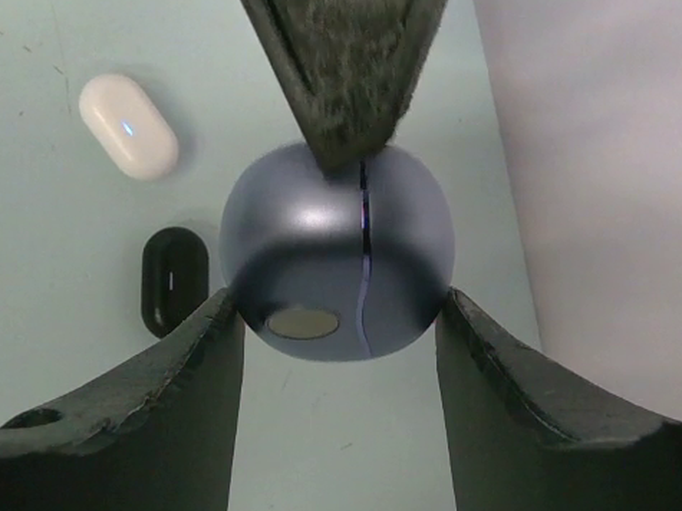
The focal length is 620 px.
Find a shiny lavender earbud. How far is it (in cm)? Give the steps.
Location: (336, 241)
Edge pixels: (220, 251), (454, 251)
Apparent span = 454 - 220 = 234 px
Real span: about 4.9 cm
Depth = focal length * real span / apparent span = 620 * 4.9 / 234 = 13.0 cm
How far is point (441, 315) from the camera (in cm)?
13.5
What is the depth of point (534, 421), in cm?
7.3
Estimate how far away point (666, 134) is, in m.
0.49
